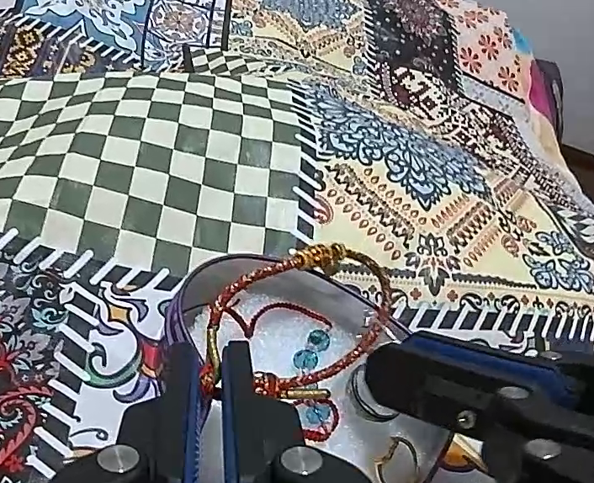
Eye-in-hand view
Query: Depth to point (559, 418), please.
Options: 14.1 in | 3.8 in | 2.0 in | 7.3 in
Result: 3.8 in
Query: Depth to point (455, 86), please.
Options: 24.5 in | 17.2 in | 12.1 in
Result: 24.5 in
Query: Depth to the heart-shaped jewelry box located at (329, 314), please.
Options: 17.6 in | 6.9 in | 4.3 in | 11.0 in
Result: 6.9 in
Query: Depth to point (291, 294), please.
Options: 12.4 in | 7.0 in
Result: 7.0 in
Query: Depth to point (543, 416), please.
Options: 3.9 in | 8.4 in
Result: 3.9 in
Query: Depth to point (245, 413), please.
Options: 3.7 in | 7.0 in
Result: 3.7 in
